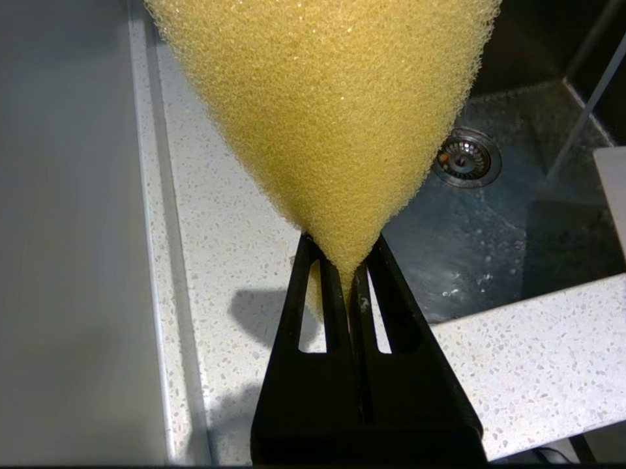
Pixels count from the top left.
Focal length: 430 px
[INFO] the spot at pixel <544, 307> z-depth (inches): 13.2
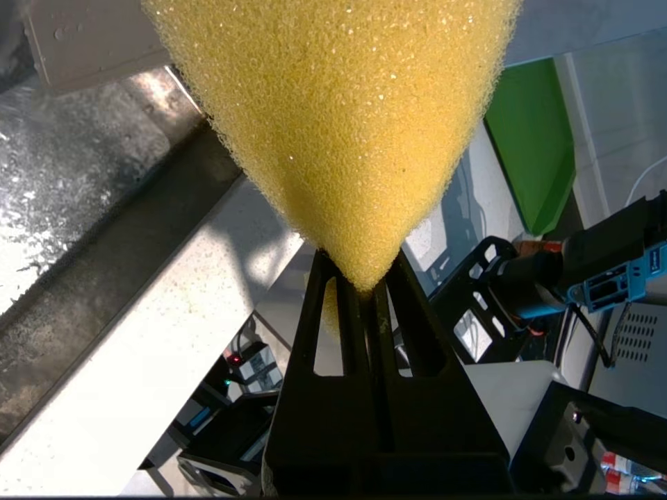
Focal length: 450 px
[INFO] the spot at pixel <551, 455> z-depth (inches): 10.6
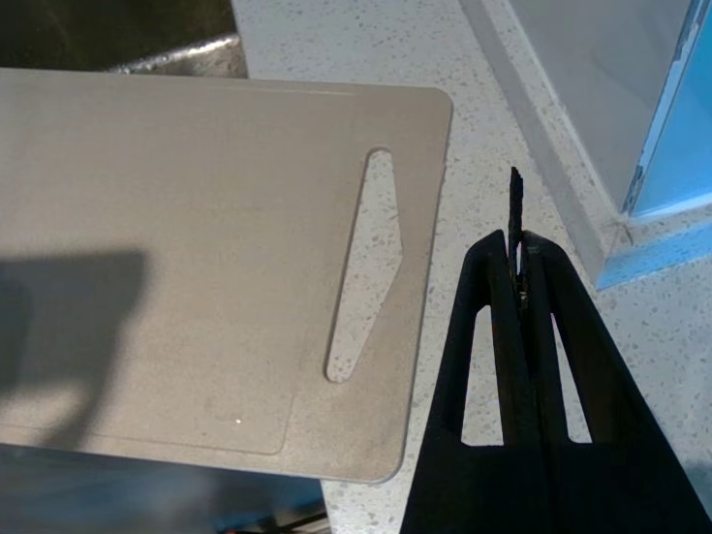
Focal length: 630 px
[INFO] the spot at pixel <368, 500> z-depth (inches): 12.4
